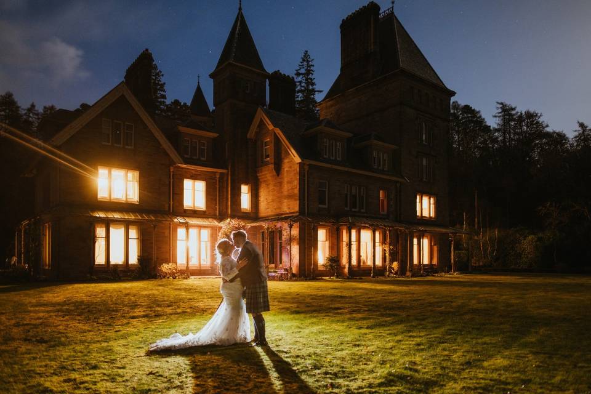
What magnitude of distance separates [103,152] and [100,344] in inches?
711

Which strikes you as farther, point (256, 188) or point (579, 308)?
point (256, 188)

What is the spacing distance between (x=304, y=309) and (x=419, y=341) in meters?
4.62

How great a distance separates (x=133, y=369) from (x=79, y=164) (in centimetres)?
1917

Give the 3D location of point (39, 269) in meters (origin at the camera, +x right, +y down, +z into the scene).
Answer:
(-14.01, 3.99, 24.27)

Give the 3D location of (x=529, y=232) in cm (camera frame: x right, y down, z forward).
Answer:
(2133, 323, 4053)

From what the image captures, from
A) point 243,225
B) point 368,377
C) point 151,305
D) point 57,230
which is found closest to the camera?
point 368,377

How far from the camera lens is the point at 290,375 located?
601cm

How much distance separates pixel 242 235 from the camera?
8.14 meters

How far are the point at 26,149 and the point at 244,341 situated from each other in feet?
124

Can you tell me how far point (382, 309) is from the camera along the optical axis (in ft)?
39.9

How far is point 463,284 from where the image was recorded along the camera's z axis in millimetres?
21984

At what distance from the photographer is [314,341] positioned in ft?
26.1

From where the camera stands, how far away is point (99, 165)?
23.5 metres

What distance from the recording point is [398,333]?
8773 mm

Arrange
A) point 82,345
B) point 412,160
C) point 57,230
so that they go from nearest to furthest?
point 82,345, point 57,230, point 412,160

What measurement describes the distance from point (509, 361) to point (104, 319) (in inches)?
336

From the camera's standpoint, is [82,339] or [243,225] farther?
[243,225]

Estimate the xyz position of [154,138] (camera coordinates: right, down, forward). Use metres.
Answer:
(-8.09, -3.38, 25.55)

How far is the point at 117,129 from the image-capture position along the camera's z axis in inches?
958

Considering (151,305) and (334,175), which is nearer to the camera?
(151,305)

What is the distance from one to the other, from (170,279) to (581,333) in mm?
19270

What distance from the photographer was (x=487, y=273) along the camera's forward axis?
36.6 m
